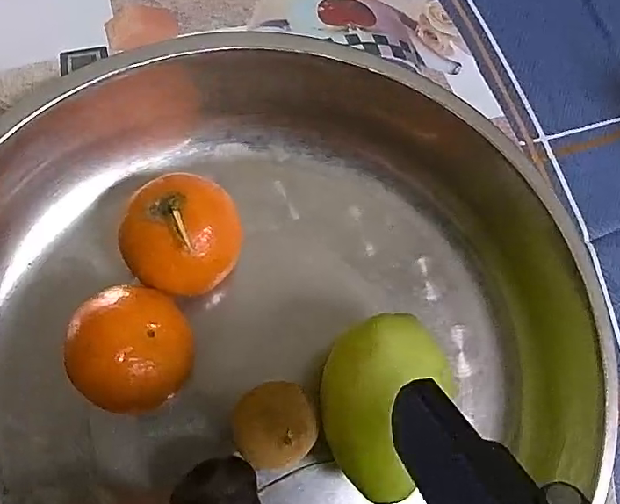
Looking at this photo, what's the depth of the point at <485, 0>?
24.7 centimeters
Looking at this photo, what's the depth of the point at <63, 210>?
16.6 centimeters
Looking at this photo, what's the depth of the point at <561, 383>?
16.9 centimeters
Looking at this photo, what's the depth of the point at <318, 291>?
18.1 centimeters
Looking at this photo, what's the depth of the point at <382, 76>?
17.7 centimeters
